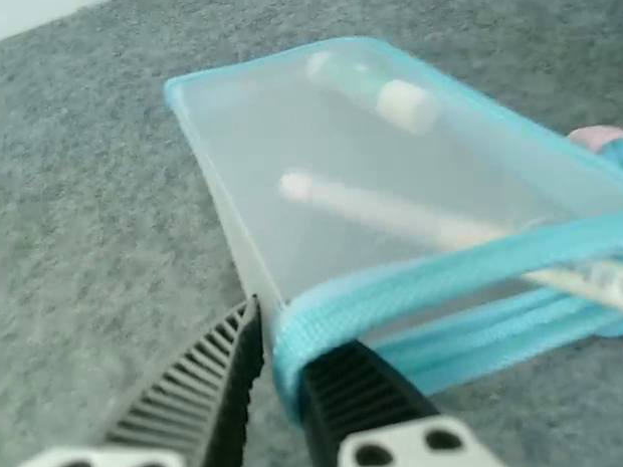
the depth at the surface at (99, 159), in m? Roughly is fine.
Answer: 0.25 m
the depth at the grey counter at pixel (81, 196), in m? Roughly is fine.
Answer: 0.24 m
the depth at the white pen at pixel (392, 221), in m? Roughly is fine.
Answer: 0.20 m
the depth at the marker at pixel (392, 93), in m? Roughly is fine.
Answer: 0.23 m
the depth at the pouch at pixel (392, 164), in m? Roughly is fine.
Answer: 0.21 m
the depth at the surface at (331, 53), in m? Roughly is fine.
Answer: 0.26 m
